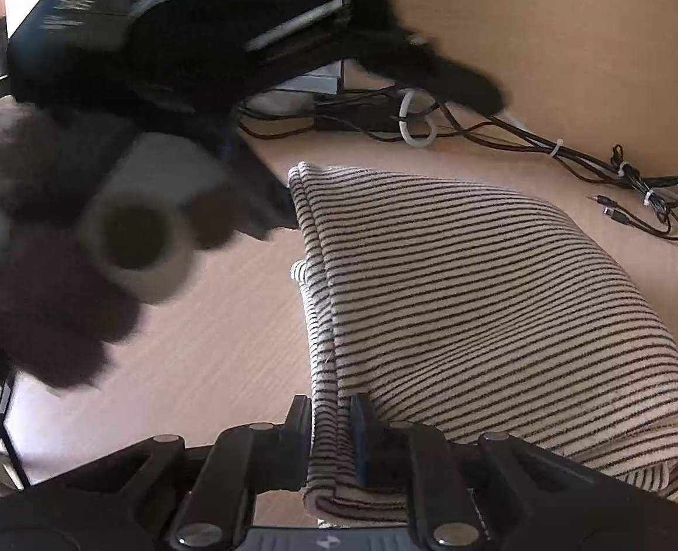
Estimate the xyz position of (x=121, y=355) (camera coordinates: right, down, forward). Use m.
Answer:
(-0.138, 0.049, 0.245)

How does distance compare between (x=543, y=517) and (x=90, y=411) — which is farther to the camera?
(x=90, y=411)

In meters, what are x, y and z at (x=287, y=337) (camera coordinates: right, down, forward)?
(-0.031, 0.038, 0.261)

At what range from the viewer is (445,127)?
0.474 m

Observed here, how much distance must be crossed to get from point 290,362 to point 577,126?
15.73 inches

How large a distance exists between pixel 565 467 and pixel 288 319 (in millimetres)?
217

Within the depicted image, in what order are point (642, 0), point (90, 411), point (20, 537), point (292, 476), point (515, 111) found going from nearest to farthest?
point (20, 537) < point (292, 476) < point (90, 411) < point (642, 0) < point (515, 111)

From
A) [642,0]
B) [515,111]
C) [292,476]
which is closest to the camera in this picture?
[292,476]

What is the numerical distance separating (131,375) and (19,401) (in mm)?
87

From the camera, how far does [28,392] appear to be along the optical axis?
8.66 inches

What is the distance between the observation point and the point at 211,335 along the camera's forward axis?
0.844 feet

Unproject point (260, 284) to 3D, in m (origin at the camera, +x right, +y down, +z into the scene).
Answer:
(-0.055, 0.006, 0.298)

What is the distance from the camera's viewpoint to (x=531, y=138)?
16.85 inches

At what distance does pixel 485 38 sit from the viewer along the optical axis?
409mm

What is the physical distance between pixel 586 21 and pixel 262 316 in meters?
0.429

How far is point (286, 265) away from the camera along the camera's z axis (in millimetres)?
314

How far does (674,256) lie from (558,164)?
0.558 feet

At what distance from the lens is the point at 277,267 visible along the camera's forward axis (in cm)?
31.2

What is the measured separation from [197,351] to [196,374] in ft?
0.059

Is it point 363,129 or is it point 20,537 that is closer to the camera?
point 20,537

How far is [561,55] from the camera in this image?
1.228 ft

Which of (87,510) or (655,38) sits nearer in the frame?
(87,510)

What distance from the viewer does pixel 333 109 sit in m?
0.498
